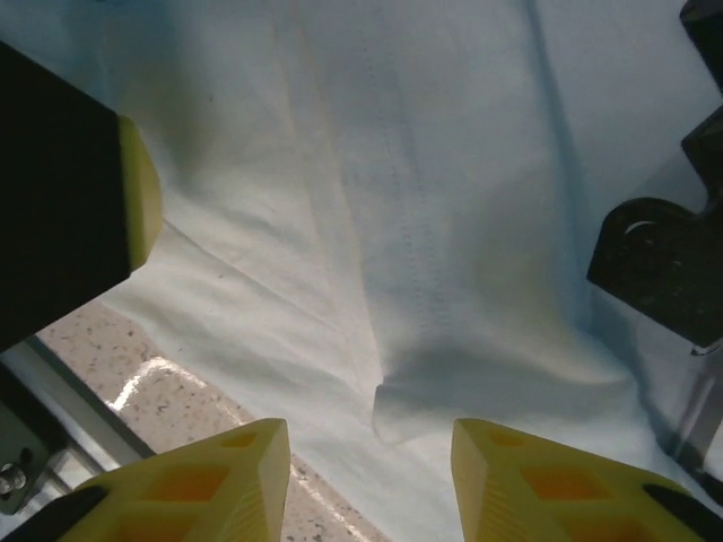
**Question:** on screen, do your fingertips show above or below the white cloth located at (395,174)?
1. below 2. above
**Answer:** 1

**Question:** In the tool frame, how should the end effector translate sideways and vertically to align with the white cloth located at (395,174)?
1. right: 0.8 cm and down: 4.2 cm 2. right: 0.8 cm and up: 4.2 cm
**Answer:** 2

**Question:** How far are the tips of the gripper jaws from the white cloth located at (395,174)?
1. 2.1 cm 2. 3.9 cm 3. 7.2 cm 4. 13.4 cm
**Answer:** 3

